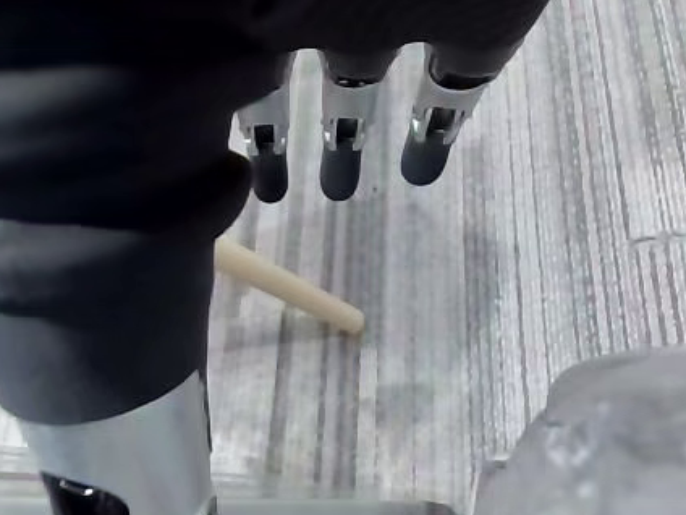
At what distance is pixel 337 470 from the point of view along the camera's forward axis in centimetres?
54.4

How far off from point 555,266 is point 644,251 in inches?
2.91

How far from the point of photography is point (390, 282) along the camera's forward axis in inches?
23.98

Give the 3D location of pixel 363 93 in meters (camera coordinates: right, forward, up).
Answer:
(0.005, 0.152, 0.049)

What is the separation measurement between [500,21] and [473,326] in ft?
1.597

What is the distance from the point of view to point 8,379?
5.5 cm

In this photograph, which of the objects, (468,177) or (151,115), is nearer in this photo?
(151,115)

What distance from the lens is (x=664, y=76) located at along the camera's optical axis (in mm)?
558

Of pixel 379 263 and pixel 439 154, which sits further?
pixel 379 263

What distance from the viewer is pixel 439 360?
54.6cm

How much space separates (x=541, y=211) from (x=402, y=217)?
0.156m

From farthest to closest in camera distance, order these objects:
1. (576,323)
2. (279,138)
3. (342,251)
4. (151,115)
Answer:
1. (342,251)
2. (576,323)
3. (279,138)
4. (151,115)

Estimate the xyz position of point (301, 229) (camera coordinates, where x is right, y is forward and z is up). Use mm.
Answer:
(-61, 710, 41)

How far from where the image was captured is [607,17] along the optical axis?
0.616m

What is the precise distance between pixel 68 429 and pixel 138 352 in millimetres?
15

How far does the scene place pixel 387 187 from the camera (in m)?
0.666

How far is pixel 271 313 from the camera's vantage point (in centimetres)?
67.7

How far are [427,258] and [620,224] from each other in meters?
0.189

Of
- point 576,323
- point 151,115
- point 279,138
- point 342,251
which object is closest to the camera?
point 151,115

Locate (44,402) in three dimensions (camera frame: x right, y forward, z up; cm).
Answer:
(-3.8, 5.7, -1.8)

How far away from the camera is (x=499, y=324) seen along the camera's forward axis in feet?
1.753

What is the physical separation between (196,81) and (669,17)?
67.9 centimetres

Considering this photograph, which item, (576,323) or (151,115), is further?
(576,323)
